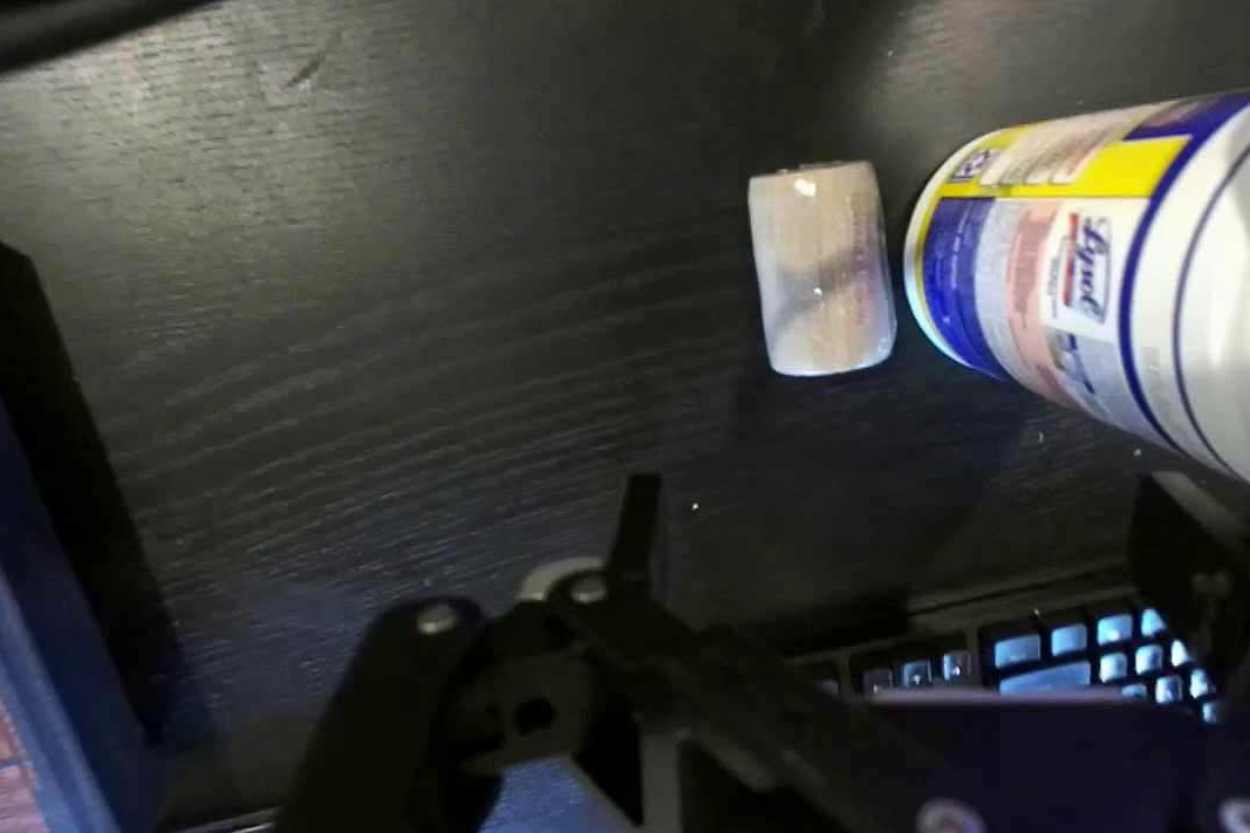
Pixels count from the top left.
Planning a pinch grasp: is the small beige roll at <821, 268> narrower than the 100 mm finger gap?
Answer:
Yes
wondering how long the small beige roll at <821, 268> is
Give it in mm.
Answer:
I'd say 83 mm.
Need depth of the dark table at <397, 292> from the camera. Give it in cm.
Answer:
Looks like 33.3 cm.
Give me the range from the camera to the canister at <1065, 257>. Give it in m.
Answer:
It's 0.249 m away.
